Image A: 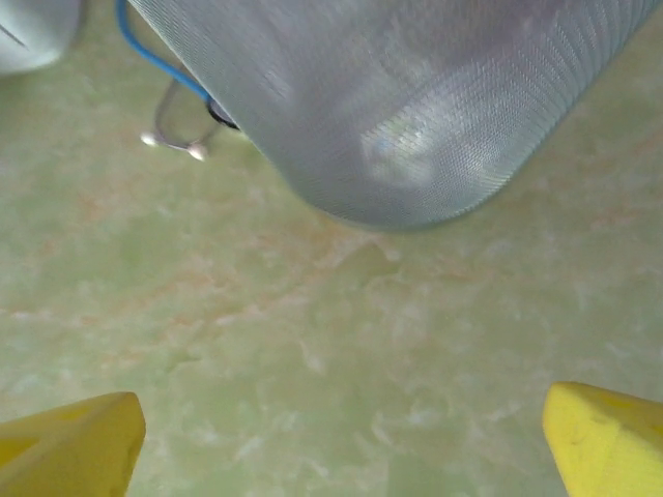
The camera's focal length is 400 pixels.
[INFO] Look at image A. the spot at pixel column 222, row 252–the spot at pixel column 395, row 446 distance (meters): 0.18
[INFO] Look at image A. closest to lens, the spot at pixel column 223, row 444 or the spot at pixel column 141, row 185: spot at pixel column 223, row 444
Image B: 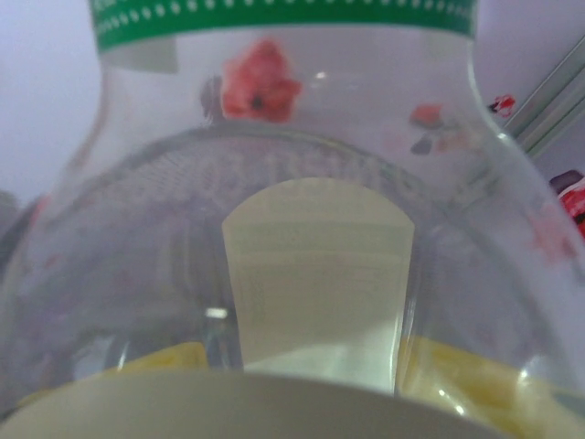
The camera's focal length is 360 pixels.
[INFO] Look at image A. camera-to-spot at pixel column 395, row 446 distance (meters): 0.26
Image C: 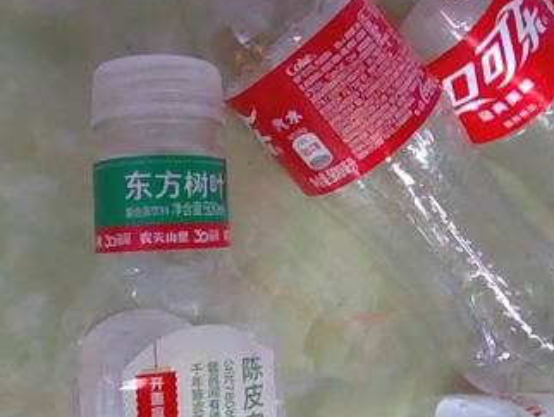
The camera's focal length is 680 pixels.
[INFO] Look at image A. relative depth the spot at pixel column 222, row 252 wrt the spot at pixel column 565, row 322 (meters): 0.05
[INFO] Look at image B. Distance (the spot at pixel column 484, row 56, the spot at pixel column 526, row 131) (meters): 0.11
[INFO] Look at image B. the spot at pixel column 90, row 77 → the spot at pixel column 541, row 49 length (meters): 0.38
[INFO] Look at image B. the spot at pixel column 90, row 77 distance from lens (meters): 0.28
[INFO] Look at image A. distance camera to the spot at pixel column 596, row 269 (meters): 0.27
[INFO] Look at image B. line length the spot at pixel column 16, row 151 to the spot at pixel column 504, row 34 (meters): 0.45
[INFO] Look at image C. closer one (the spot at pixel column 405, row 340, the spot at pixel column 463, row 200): spot at pixel column 463, row 200
